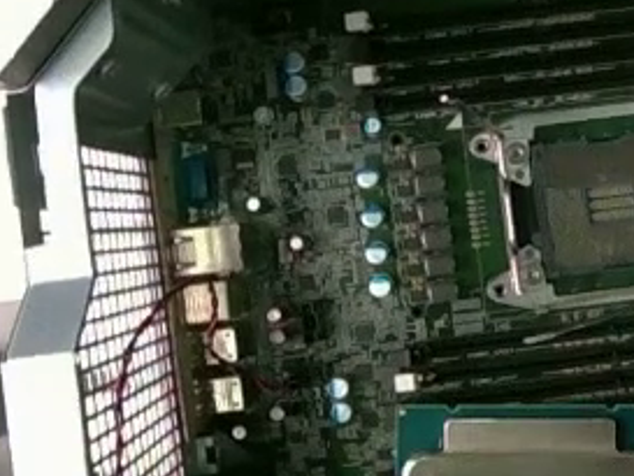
So how far away from us is point (x=238, y=316) in this picture? Answer in meters.
0.346
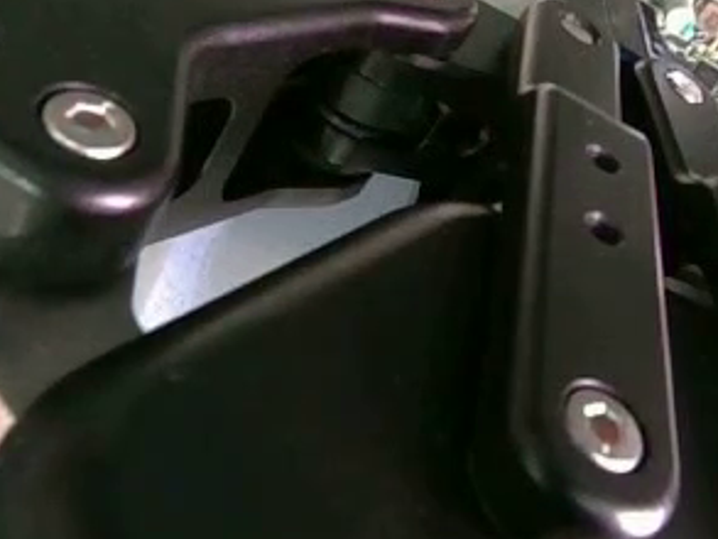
So how far away from us is point (x=273, y=422) in this picture? Answer in meters.
0.069
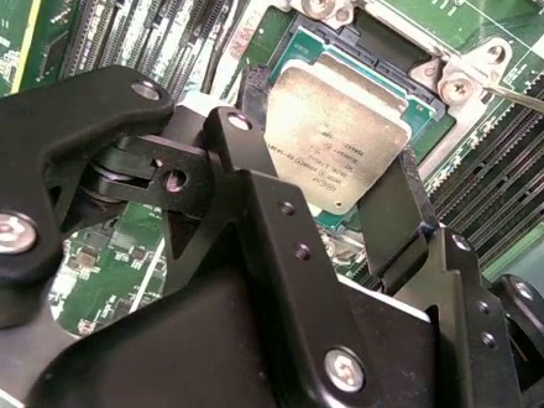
So how far away from us is the cpu seen at (x=335, y=136) in this picture? Answer in meters.
0.146
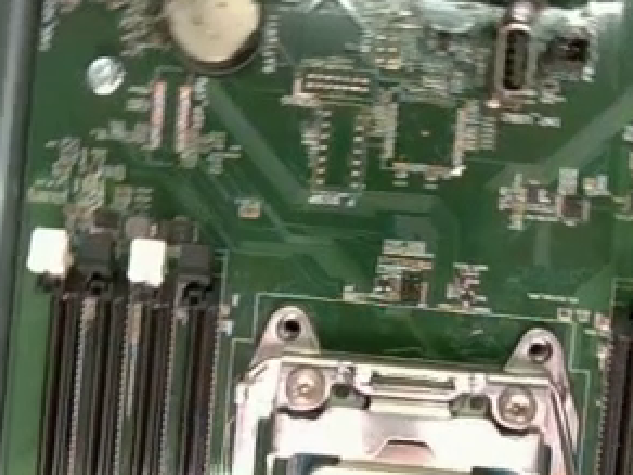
So how far away from us is the cpu cover seen at (x=397, y=406) in this picture? Answer in meters.
0.184
